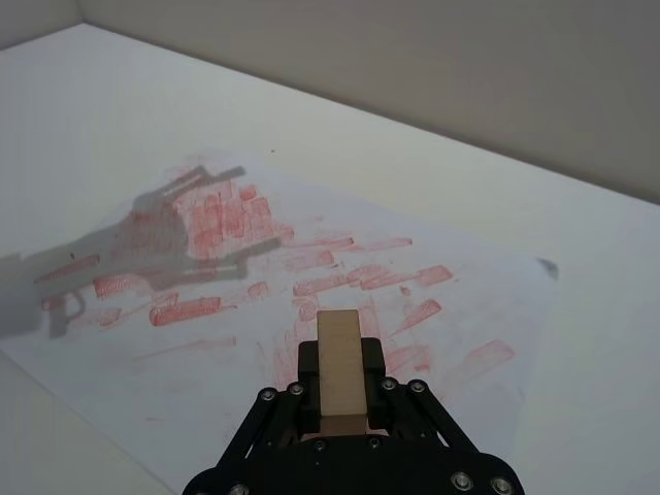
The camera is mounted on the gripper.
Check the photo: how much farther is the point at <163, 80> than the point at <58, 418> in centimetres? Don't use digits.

twenty-one centimetres

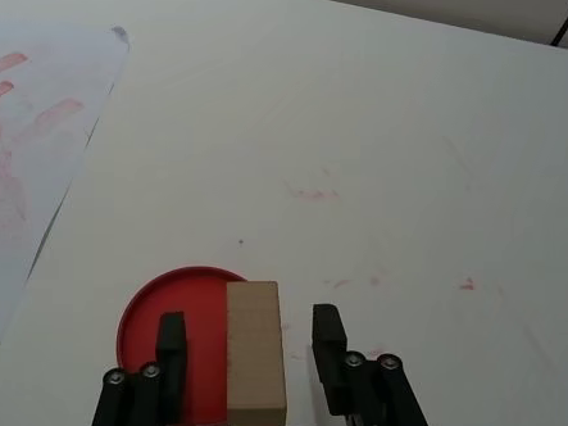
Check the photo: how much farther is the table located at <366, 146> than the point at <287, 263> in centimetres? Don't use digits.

four centimetres

